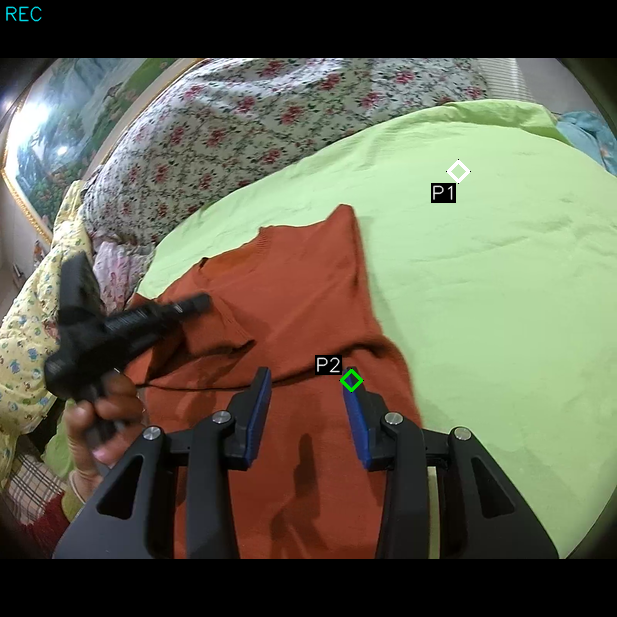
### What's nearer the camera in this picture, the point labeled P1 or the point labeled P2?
point labeled P2

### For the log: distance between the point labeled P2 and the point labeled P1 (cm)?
33.9

